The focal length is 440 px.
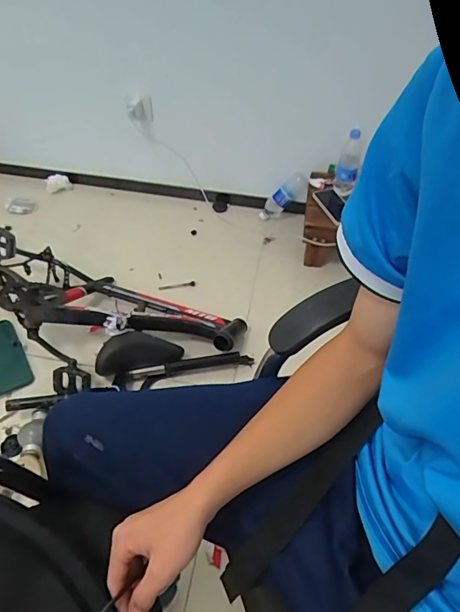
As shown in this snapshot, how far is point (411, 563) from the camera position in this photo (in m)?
0.354

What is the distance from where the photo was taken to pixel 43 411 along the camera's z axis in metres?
1.038

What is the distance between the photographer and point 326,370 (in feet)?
1.472

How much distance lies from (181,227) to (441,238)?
53.84 inches

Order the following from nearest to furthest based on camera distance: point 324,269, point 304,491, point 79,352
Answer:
point 304,491 < point 79,352 < point 324,269

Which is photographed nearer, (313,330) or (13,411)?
(313,330)

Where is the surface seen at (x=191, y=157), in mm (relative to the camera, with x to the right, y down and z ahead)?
(-139, -541, 1588)

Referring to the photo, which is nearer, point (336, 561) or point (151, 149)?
point (336, 561)

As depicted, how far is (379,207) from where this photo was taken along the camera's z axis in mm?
337

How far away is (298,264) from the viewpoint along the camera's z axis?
1507 millimetres

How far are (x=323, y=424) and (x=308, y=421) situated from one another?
17 mm

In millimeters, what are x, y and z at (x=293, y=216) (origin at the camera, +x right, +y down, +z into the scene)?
(238, -334, 1629)

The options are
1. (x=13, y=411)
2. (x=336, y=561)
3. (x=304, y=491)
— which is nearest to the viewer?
(x=336, y=561)

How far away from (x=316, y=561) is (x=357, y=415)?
0.492ft

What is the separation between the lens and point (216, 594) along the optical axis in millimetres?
831

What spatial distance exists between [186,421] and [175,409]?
0.020 m

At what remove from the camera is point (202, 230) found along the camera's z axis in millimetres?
1588

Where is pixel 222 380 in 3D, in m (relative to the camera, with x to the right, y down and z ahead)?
(-0.021, 0.205, 1.197)

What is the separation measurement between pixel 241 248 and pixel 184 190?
351mm

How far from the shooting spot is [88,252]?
1546 millimetres

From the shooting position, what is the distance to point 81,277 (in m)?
1.341

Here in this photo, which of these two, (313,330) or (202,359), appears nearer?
(313,330)

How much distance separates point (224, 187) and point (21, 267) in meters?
0.793
